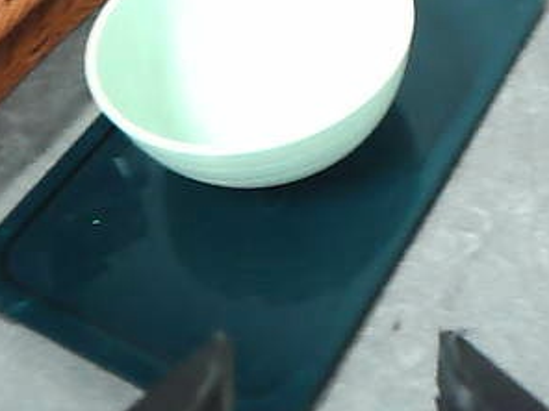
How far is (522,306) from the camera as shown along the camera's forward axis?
1.027 feet

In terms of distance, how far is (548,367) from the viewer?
29.8 cm

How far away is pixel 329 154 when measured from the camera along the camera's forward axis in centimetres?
32.5

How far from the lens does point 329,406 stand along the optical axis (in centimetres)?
30.5

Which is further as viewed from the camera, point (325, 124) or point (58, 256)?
point (58, 256)

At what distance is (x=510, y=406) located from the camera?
0.099m

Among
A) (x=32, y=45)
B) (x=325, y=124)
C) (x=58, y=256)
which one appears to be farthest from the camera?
(x=32, y=45)

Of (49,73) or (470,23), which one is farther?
(49,73)

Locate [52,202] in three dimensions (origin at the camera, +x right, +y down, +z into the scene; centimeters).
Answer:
(-9.8, -0.2, 37.9)

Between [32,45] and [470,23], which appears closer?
[470,23]

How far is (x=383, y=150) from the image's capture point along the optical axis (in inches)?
14.28

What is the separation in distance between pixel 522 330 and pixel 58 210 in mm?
203

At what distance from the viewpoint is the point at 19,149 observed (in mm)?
407

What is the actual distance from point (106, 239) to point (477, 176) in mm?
159

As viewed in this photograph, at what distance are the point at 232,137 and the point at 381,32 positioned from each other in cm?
8.1

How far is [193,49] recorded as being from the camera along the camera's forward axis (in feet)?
1.271

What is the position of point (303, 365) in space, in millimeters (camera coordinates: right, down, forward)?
(11, 58, 309)

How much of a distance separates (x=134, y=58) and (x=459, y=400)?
286 mm

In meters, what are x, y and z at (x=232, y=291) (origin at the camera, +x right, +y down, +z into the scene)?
(-0.016, 0.034, 0.336)

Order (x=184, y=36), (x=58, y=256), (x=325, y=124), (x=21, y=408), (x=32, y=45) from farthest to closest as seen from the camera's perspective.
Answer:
1. (x=32, y=45)
2. (x=184, y=36)
3. (x=58, y=256)
4. (x=21, y=408)
5. (x=325, y=124)

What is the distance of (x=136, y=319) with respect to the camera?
1.103 ft

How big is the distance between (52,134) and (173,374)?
315mm

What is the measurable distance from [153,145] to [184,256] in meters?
0.058
